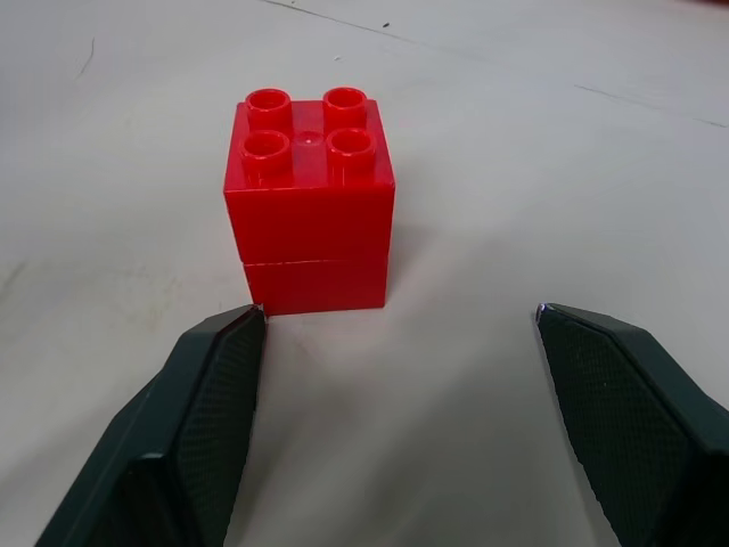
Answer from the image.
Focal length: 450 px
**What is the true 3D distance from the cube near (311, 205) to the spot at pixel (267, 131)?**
around 0.017 meters

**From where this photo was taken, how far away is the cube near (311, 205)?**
around 0.084 meters

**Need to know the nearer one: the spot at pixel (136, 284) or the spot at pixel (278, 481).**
the spot at pixel (278, 481)

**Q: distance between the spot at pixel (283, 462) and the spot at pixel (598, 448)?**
around 0.055 meters

